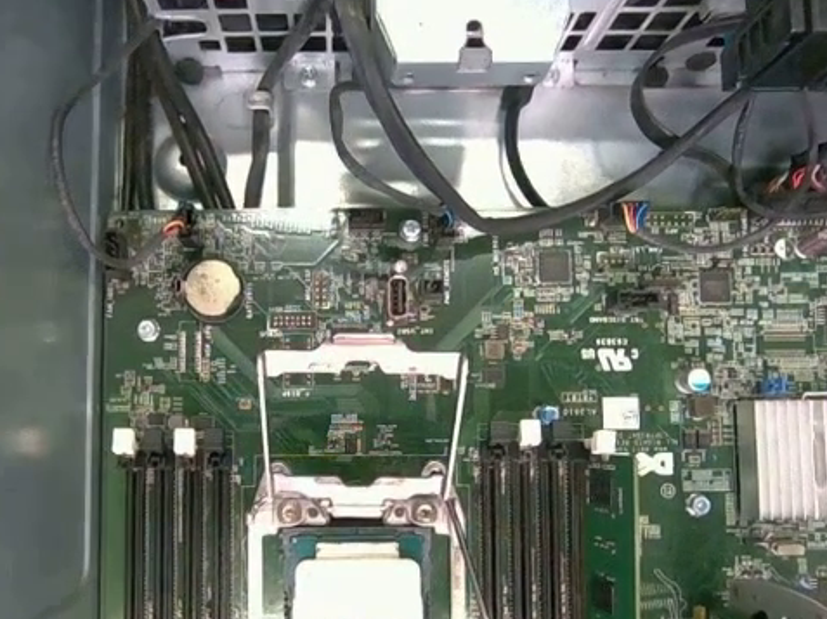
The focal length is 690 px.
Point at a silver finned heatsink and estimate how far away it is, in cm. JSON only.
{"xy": [810, 453], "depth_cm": 23.3}
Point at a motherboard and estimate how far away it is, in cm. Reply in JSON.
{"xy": [524, 451], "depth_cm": 23.7}
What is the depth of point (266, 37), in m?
0.249
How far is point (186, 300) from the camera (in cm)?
24.3
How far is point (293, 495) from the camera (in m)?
0.238
